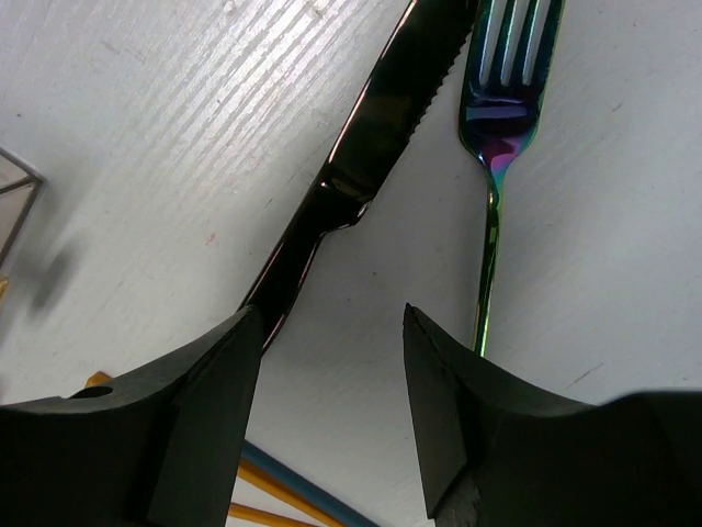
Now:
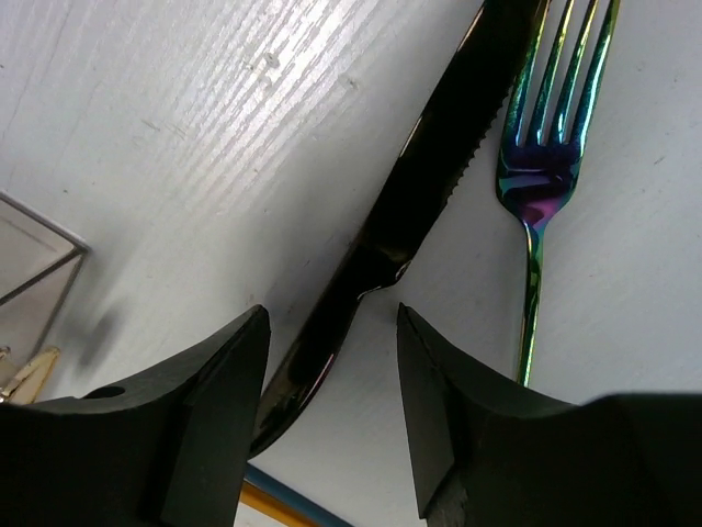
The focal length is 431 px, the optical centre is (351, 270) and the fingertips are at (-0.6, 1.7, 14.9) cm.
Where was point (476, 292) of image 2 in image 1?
[436, 239]
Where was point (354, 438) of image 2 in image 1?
[313, 391]
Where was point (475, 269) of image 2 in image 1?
[436, 215]
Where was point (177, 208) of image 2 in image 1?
[136, 138]
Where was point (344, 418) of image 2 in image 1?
[303, 369]
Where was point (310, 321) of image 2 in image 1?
[270, 264]
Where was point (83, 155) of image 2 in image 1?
[38, 76]
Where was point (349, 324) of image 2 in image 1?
[308, 266]
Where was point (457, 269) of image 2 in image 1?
[418, 213]
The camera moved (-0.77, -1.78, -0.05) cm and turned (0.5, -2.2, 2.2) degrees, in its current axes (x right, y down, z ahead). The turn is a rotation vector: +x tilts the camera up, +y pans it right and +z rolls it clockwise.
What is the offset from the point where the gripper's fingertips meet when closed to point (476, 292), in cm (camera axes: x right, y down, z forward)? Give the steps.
Match in image 1: (436, 239)
Lens distortion: small
Without the rotation = (436, 239) rotated by (-0.5, 2.2, -2.2) degrees = (452, 239)
Parallax in y = 239 - 292 = -53 px
Pixels from centre = 239 - 270 = -31 px
Depth = (focal length * move down - pixels from centre * move ahead) / parallax = (431 * (-1.78) - (-31) * (-0.05)) / (-53) = (-767.18 - 1.55) / (-53) = -768.73 / (-53) = 14.5 cm
Right of the camera = (x - centre x) * depth / focal length = (476 - 351) * 14.5 / 431 = 4.2 cm
Down from the camera = (y - centre y) * depth / focal length = (292 - 270) * 14.5 / 431 = 0.7 cm
From the fingertips = (right, down, depth) - fingertips = (4.2, 0.7, 14.5) - (-0.6, 1.7, 14.9) = (4.8, -1.0, -0.4) cm
Between the fingers? maybe
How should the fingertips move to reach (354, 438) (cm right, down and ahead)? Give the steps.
Match in image 1: (313, 391)
Lens distortion: small
Without the rotation = (313, 391) rotated by (-0.5, 2.2, -2.2) degrees = (334, 396)
Parallax in y = 396 - 438 = -42 px
Pixels from centre = 396 - 270 = 126 px
Depth = (focal length * move down - pixels from centre * move ahead) / parallax = (431 * (-1.78) - 126 * (-0.05)) / (-42) = (-767.18 - (-6.3)) / (-42) = -760.88 / (-42) = 18.1 cm
Right of the camera = (x - centre x) * depth / focal length = (354 - 351) * 18.1 / 431 = 0.1 cm
Down from the camera = (y - centre y) * depth / focal length = (438 - 270) * 18.1 / 431 = 7.1 cm
From the fingertips = (right, down, depth) - fingertips = (0.1, 7.1, 18.1) - (-0.6, 1.7, 14.9) = (0.7, 5.4, 3.2) cm
Between the fingers? no
